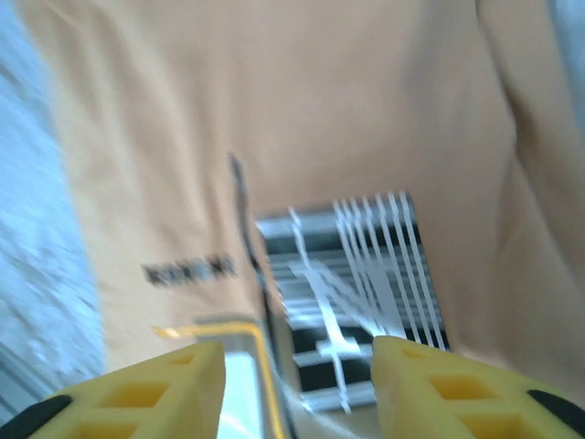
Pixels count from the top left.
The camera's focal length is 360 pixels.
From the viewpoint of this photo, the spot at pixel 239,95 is 156 mm away.
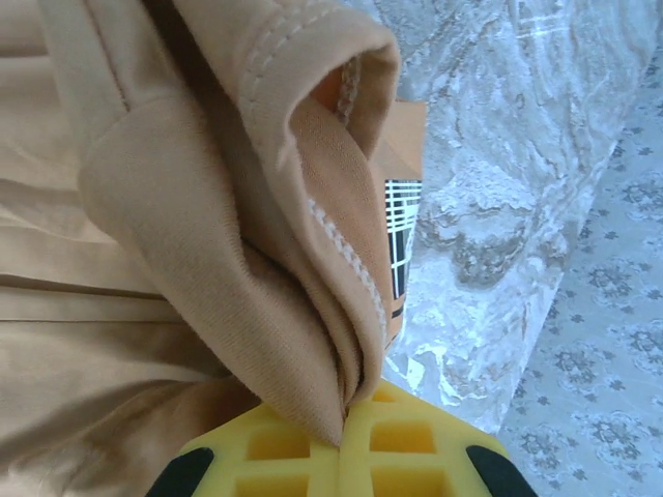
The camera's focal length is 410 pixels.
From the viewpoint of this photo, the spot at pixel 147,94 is 68 mm away.
